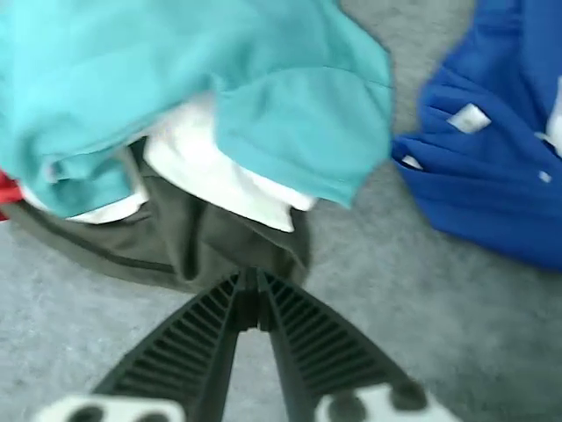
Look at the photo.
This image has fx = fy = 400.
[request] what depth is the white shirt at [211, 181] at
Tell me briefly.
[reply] Around 250mm.
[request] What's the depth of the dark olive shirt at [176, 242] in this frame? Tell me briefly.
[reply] About 259mm.
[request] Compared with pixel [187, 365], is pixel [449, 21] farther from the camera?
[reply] yes
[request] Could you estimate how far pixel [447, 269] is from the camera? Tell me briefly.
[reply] Roughly 264mm from the viewpoint.
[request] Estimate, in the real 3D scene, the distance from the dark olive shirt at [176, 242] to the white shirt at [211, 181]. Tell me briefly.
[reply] I'd say 47mm.
